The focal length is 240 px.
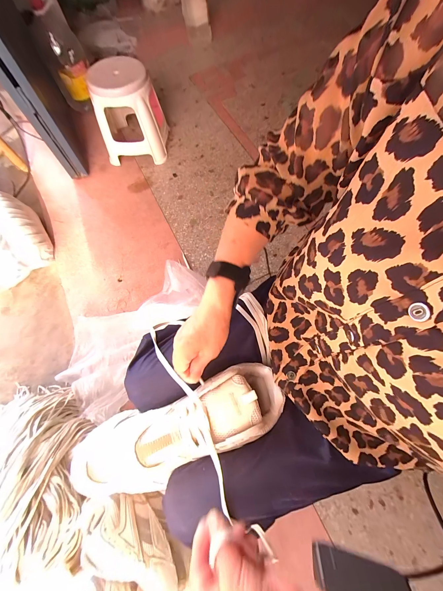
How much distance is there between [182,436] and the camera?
31.0 cm

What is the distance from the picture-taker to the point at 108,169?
1260 millimetres

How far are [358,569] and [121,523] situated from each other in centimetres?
43.9

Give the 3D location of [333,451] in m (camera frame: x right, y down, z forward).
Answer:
(0.146, 0.205, 0.308)

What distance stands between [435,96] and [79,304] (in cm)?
105.8

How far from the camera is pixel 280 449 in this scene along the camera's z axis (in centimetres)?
31.8

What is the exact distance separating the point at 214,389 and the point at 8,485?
51.8 centimetres

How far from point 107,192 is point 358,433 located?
1.35 m

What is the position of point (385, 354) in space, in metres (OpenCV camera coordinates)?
(0.131, 0.047, 0.188)

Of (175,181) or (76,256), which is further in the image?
(175,181)

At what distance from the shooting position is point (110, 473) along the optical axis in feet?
1.17

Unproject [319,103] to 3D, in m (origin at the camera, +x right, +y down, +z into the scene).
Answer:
(0.085, -0.167, 0.205)

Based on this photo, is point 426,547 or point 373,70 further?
point 426,547

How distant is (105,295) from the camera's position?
94.6cm

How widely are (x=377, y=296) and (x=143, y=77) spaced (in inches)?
57.88

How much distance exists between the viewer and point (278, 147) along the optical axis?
0.26 metres

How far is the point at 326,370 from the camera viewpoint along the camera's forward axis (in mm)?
305

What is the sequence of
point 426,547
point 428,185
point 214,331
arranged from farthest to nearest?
point 426,547 → point 214,331 → point 428,185

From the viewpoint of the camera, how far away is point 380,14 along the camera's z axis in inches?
6.21

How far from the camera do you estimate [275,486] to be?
11.90 inches

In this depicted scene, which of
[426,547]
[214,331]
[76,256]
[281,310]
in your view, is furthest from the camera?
[76,256]

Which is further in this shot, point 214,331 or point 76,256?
point 76,256

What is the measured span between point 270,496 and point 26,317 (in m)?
1.07
